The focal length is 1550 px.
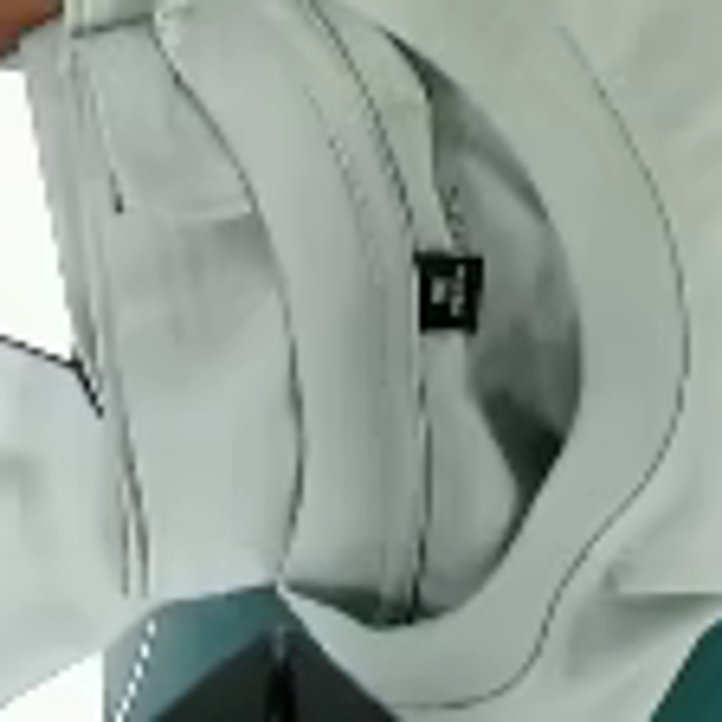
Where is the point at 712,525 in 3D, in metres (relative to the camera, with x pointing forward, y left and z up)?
(0.360, -0.081, -0.038)

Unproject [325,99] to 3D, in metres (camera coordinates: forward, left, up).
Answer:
(0.350, 0.008, 0.058)

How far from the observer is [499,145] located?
1.156ft

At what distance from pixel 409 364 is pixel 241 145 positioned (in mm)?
62

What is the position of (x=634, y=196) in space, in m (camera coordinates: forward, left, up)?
(0.350, -0.060, 0.036)

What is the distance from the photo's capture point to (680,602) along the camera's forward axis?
361 millimetres

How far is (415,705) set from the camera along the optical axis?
1.150 ft

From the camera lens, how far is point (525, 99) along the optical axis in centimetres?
34.5

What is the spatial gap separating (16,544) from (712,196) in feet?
0.578

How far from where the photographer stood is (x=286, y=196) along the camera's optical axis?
35.1cm

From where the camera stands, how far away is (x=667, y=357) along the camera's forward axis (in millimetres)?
351

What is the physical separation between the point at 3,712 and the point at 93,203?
4.79 inches

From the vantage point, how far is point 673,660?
0.363m

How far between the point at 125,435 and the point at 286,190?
2.62 inches

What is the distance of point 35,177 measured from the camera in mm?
350

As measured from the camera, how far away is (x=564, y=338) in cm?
35.6

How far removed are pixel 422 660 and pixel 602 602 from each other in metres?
0.045
